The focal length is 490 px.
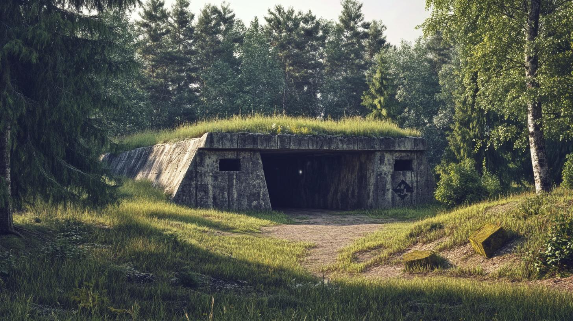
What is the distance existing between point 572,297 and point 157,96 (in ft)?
128

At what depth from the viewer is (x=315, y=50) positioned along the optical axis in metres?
52.4

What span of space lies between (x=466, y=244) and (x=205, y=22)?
41472 mm

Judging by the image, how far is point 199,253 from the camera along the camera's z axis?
848cm

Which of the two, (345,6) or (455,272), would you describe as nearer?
(455,272)

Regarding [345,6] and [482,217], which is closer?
[482,217]

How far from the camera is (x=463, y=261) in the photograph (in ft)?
27.8

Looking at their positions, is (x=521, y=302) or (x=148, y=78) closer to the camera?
(x=521, y=302)

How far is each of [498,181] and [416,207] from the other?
9.68ft

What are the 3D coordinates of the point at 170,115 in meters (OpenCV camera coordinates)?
(-9.40, -3.70, 39.97)

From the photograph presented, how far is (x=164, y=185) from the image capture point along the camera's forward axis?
17.1 metres

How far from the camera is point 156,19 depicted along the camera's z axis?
43.6m

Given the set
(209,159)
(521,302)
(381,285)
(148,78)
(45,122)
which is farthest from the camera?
(148,78)

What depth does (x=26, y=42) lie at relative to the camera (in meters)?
8.20

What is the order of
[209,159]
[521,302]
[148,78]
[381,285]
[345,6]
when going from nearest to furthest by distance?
[521,302] → [381,285] → [209,159] → [148,78] → [345,6]

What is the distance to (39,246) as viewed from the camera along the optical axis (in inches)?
303

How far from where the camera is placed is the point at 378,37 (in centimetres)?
5225

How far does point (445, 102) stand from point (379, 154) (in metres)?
23.6

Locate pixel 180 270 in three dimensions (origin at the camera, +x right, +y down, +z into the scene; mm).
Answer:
(-1565, 1617, 7250)

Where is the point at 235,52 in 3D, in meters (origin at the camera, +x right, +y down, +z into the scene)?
(-4.84, -10.30, 46.66)

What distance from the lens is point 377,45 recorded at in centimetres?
5219

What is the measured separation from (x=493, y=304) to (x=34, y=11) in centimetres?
823

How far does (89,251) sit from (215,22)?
139ft
